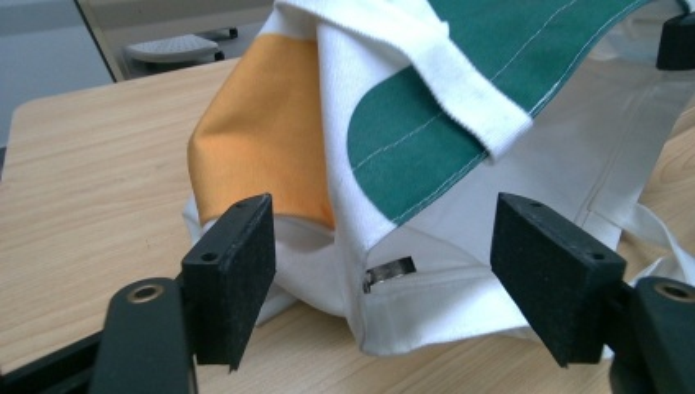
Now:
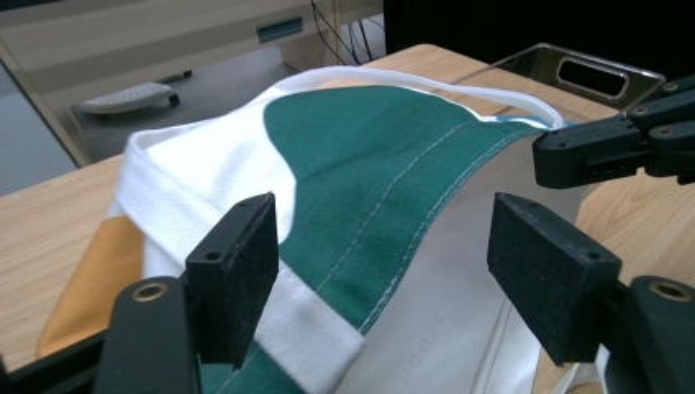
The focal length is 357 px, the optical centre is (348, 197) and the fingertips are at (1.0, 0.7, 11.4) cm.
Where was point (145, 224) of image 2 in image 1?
[325, 12]
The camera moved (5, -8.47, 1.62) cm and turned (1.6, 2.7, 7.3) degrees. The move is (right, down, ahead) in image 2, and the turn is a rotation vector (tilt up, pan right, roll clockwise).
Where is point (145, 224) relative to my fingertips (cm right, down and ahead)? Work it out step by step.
Match in image 1: (325, 12)
Lens distortion: small
Corrected for the turn = (325, 12) rotated by (-1.6, -2.7, -7.3) degrees = (286, 29)
Disparity in y = 29 - 224 = -195 px
Pixels from centre = 29 - 197 = -168 px
Depth = (focal length * move down - pixels from centre * move ahead) / disparity = (357 * (-8.47) - (-168) * 1.62) / (-195) = (-3023.79 - (-272.16)) / (-195) = -2751.63 / (-195) = 14.1 cm
Right of the camera = (x - centre x) * depth / focal length = (145 - 348) * 14.1 / 357 = -8.0 cm
Down from the camera = (y - centre y) * depth / focal length = (224 - 197) * 14.1 / 357 = 1.1 cm
From the fingertips = (right, down, depth) - fingertips = (-8.0, 1.1, 14.1) - (1.0, 0.7, 11.4) = (-9.0, 0.4, 2.7) cm
Is that point where the fingertips would close? no
